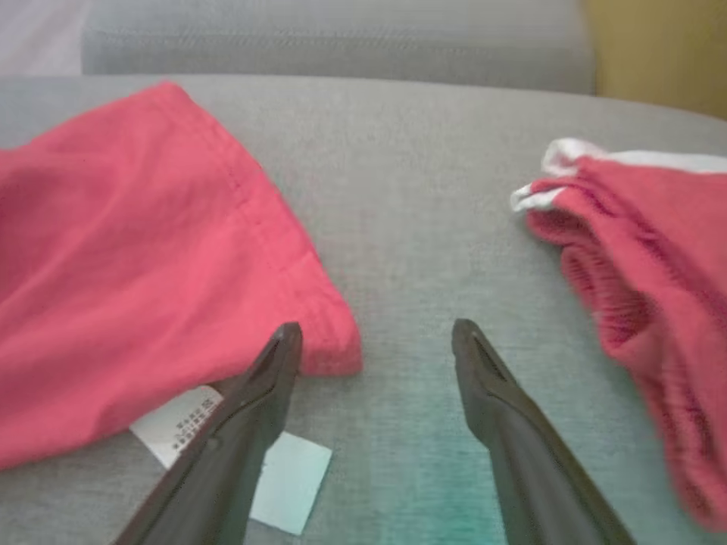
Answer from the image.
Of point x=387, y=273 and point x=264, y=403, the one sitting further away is point x=387, y=273.
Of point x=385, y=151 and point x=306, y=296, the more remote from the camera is point x=385, y=151.
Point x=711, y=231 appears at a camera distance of 125 mm.
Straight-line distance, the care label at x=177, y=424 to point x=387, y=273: 92 mm.
